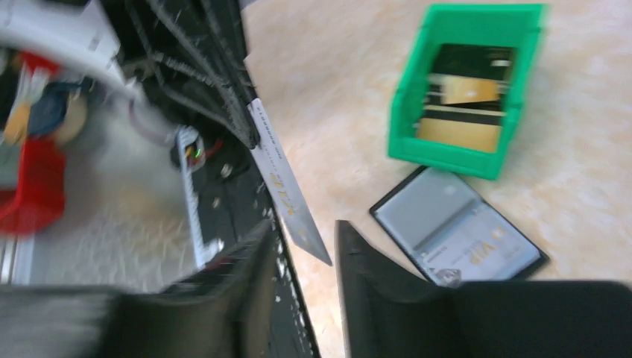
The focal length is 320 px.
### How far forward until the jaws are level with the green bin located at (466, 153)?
~15.5 cm.

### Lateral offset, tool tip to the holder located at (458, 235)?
15.3 cm right.

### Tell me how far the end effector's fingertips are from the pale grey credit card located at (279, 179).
~2.9 cm.

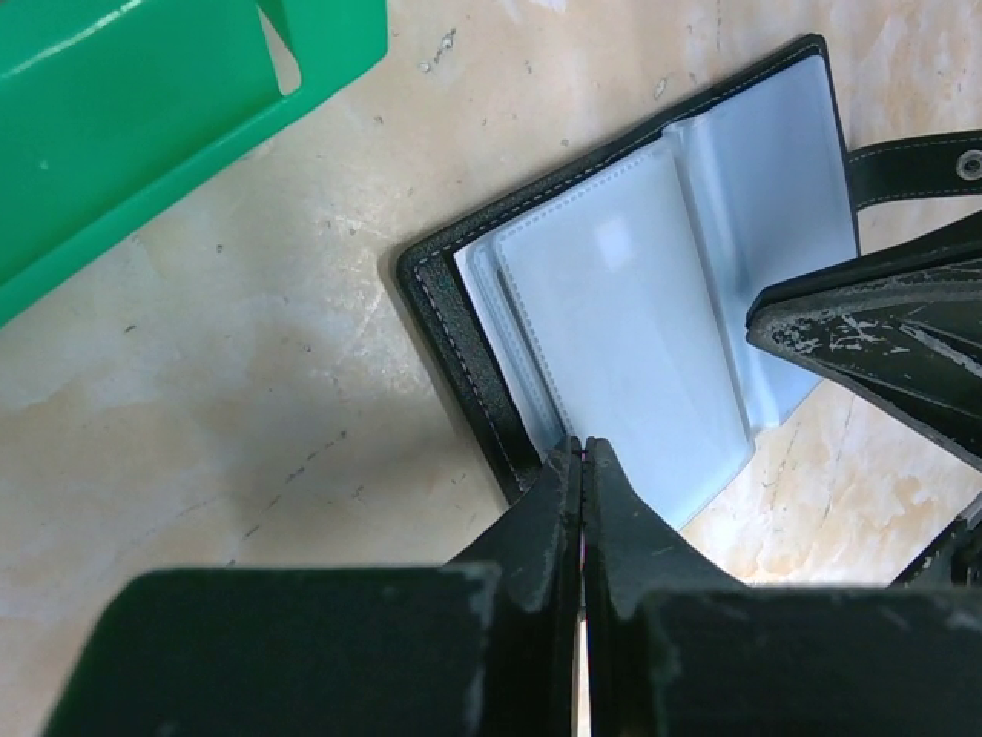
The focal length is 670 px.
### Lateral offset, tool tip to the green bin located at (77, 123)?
4.9 cm left.

